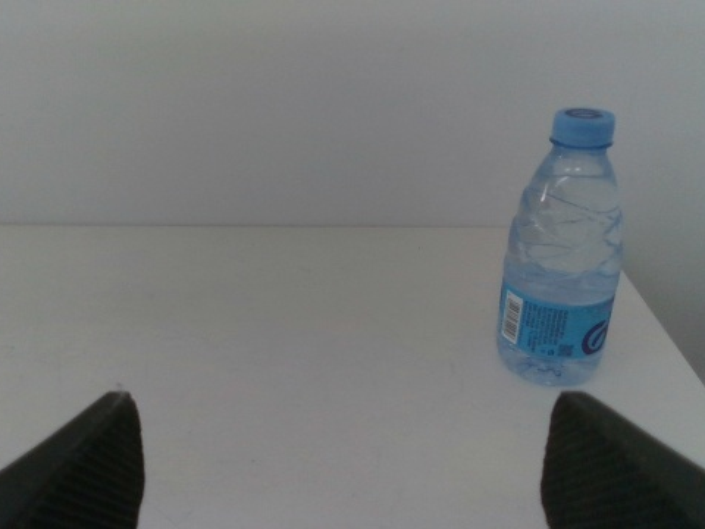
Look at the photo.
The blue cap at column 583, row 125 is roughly 3.1 centimeters across.
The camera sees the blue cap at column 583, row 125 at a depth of 35.1 centimeters.
